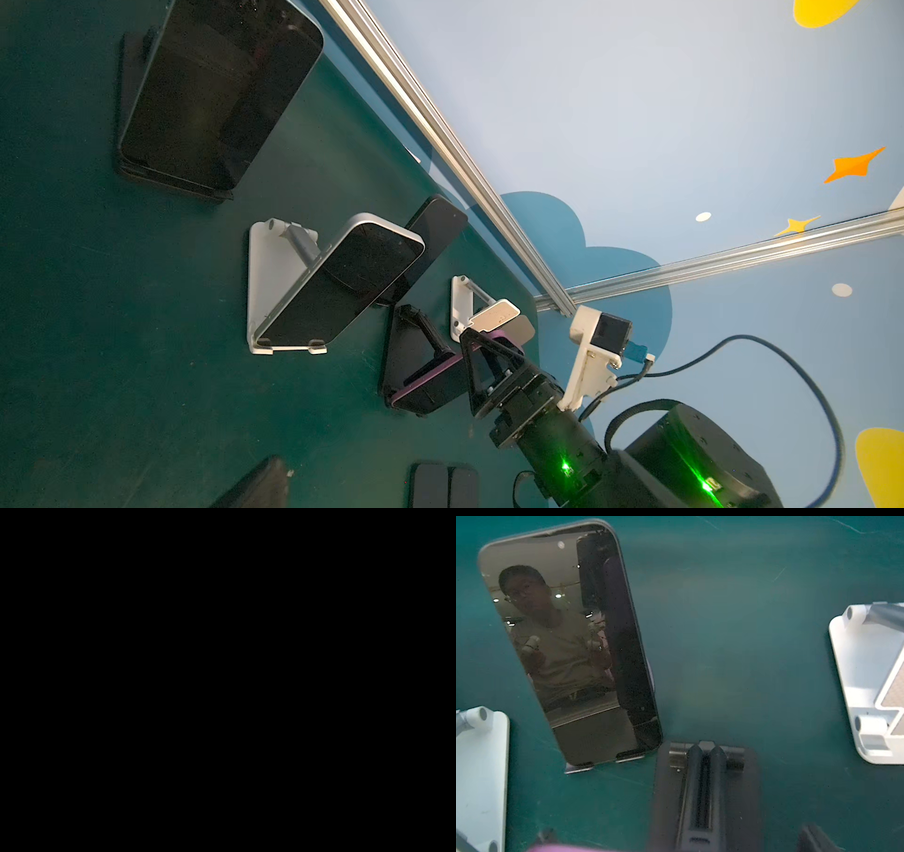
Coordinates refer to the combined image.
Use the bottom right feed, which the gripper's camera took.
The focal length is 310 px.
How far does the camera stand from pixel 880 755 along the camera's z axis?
0.20m

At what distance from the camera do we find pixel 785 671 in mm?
247

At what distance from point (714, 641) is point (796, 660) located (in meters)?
0.07

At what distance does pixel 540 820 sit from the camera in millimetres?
219

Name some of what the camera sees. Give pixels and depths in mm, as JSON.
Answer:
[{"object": "upright phone", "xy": [570, 642], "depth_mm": 173}]

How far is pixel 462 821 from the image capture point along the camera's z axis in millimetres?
213

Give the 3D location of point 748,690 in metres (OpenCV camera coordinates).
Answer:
(0.053, 0.004, 0.243)

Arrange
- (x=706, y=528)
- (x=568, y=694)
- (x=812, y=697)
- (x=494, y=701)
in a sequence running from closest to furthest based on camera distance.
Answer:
(x=568, y=694) < (x=812, y=697) < (x=494, y=701) < (x=706, y=528)

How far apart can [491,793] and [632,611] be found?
0.527 feet

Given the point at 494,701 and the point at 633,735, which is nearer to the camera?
the point at 633,735

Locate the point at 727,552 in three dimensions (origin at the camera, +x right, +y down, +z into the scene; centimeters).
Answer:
(4.6, -12.2, 30.3)

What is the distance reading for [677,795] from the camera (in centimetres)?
20.5

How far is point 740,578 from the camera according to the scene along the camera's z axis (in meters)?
0.29

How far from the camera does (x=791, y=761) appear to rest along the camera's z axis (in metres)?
0.22

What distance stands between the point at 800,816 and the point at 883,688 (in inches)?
3.51

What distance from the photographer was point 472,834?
20.8 cm

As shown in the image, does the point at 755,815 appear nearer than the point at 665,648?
Yes

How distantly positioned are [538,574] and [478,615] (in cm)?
19.5
